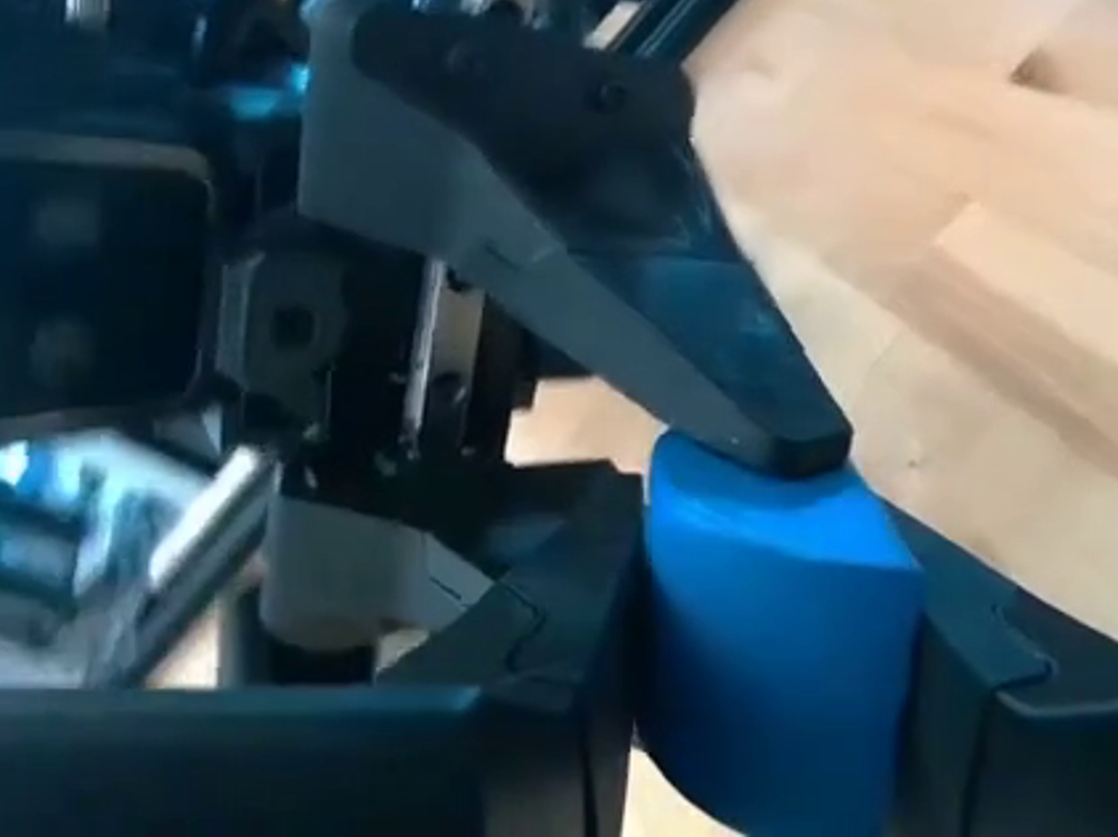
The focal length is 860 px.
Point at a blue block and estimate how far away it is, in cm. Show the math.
Position in the image: (777, 557)
Edges: (653, 626), (910, 666)
Apparent size = sqrt((910 - 653)**2 + (666 - 626)**2) = 260 px
Physical size ~ 2.3 cm
Depth = focal length * physical size / apparent size = 860 * 2.3 / 260 = 7.6 cm
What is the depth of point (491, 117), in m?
0.117
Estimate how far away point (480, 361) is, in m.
0.153
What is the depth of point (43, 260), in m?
0.119
